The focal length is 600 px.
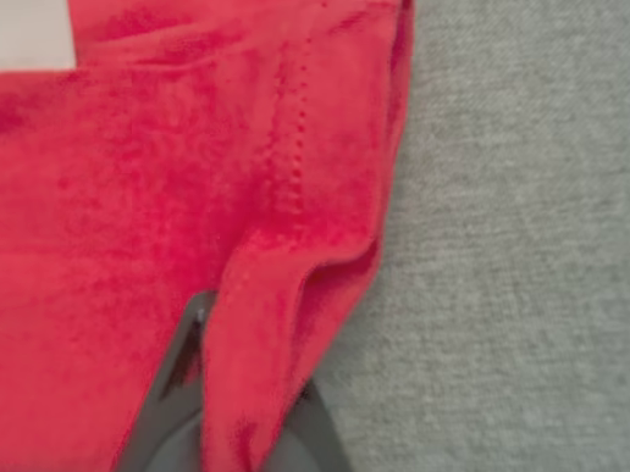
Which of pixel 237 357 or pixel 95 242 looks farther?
pixel 95 242

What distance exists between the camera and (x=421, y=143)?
0.369ft

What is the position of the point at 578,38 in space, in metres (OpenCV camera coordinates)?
(0.048, -0.036, 0.121)

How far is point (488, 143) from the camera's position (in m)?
0.111

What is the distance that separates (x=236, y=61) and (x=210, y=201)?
0.027 meters

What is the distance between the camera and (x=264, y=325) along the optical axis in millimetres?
83

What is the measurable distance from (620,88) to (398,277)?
2.07 inches

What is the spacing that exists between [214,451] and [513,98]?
0.266ft

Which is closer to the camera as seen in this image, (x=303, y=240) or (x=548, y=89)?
(x=303, y=240)

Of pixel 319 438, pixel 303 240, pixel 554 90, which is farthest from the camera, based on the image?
pixel 554 90

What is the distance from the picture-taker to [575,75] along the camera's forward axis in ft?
0.384

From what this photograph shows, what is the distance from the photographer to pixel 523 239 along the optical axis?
0.103m

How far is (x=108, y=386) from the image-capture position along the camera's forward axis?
9.2 cm

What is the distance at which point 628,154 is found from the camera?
10.9 centimetres

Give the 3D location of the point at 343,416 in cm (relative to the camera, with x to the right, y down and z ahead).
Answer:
(0.4, 2.7, 9.2)

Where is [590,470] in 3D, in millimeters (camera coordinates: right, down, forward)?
(37, 32, 88)

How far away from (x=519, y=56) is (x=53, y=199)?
0.295ft

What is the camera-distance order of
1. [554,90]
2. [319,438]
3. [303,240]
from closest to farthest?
[319,438]
[303,240]
[554,90]

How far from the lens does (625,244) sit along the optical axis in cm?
10.2

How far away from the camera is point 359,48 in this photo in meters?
0.104

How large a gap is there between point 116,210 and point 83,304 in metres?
0.018

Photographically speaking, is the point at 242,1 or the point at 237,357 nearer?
the point at 237,357

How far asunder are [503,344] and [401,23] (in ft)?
0.192
